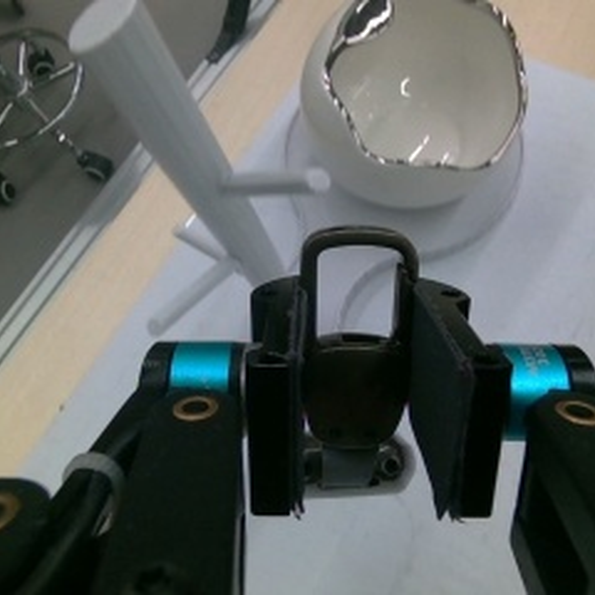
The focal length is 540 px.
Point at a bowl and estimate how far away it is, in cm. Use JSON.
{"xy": [412, 68], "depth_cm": 35.2}
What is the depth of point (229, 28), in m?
1.264
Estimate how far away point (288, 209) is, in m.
0.381
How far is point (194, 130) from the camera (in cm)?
15.5
